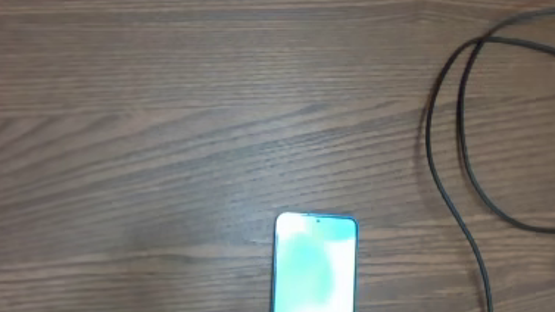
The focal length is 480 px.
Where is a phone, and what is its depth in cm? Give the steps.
Position in the image: (315, 237)
Edge pixels: (270, 302), (353, 305)
Apparent size = √((353 - 270)² + (305 - 302)²) = 83 px
True size ≈ 7.5 cm
Distance = focal length · true size / apparent size = 480 · 7.5 / 83 = 43.4 cm
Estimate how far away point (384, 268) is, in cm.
45.2
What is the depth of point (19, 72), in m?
0.399
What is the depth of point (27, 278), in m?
0.387
